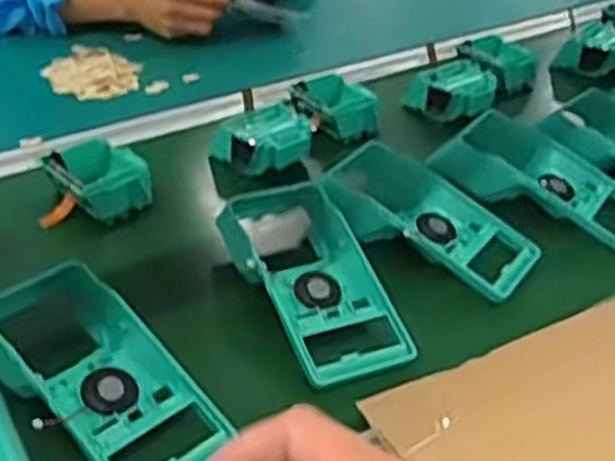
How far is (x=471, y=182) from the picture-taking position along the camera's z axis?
2.594 ft

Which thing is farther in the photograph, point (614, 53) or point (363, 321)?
point (614, 53)

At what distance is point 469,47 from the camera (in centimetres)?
104.8

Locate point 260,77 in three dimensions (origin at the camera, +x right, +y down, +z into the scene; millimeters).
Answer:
(-53, -173, 990)

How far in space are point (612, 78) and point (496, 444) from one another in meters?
0.651

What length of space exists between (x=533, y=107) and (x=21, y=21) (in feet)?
2.058

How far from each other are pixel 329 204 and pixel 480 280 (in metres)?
0.130

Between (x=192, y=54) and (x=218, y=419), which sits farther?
(x=192, y=54)

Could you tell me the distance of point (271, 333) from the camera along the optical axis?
62.4cm

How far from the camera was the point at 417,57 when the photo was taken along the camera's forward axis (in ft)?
3.310

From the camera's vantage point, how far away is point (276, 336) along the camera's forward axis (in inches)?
24.43

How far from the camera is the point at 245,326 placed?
630 millimetres

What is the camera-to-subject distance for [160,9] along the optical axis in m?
1.067

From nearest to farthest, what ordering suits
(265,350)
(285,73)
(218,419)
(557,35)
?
(218,419) < (265,350) < (285,73) < (557,35)

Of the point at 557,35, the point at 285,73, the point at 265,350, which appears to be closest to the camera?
the point at 265,350

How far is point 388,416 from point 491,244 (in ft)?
0.754

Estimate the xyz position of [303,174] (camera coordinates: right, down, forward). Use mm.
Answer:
(-4, -52, 823)

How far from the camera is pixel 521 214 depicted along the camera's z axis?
79.4cm

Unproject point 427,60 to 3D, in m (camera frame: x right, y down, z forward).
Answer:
(0.134, -0.191, 0.987)

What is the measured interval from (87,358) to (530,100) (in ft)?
2.188

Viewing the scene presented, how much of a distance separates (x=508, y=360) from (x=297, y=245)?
0.215m

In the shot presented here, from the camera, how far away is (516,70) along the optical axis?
1.008 metres

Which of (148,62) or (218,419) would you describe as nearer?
(218,419)
